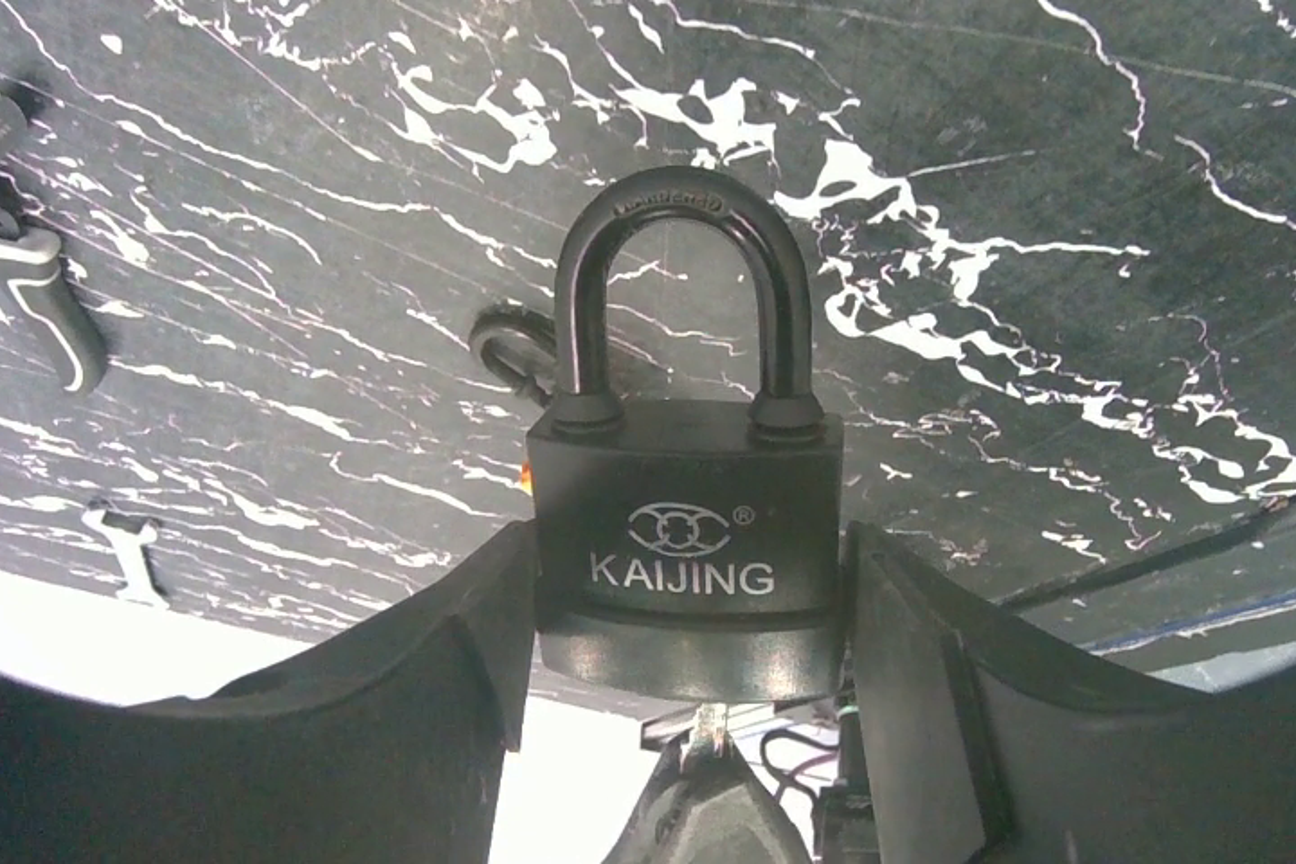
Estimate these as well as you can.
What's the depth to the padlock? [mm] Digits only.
128
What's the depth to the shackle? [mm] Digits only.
110
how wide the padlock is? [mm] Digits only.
52
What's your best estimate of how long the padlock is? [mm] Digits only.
87
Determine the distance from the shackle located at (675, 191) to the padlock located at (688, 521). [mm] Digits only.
52
